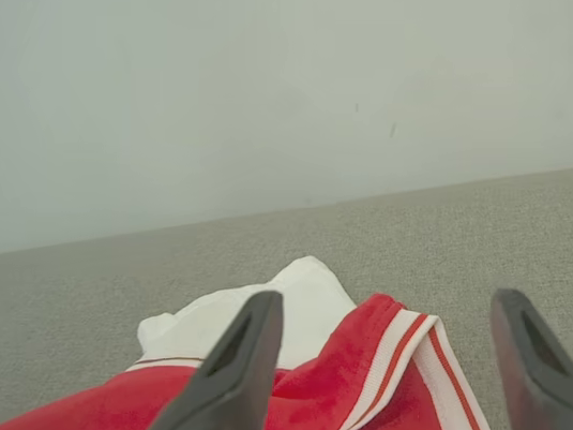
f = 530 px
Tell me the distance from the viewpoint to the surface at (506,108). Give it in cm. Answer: 51.6
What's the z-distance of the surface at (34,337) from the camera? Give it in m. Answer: 0.387
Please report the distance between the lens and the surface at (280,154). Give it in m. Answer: 0.611
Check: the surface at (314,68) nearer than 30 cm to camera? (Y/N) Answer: N
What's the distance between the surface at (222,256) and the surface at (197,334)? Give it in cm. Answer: 11.7
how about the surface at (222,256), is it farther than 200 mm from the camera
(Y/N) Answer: Y
